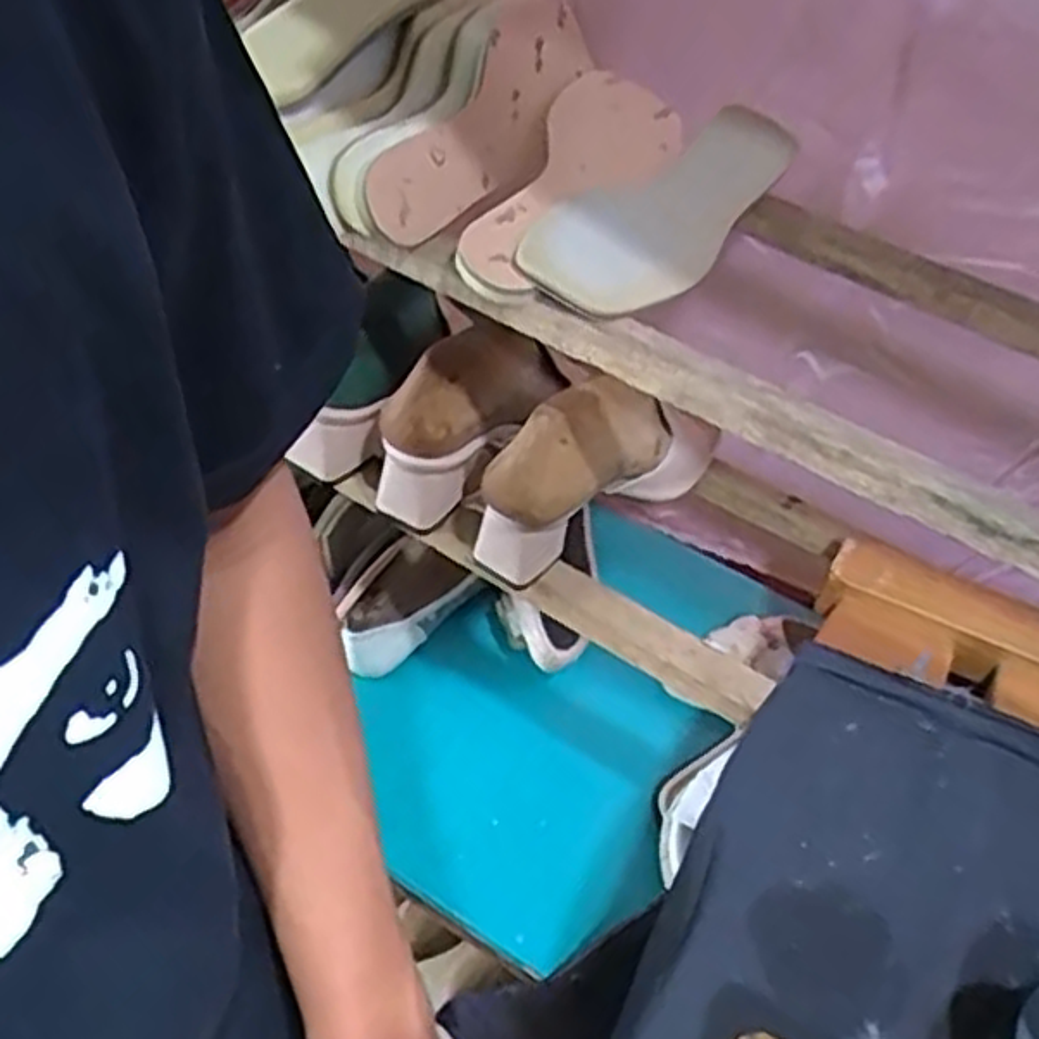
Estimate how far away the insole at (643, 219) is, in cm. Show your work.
Opposite edges: (539, 287), (795, 141)
Real span ~ 17.8 cm
Span in pixels = sqrt((795 - 539)**2 + (287 - 141)**2) = 295 px
Focal length ~ 1040 px
Distance = focal length * real span / span in pixels = 1040 * 17.8 / 295 = 62.8 cm
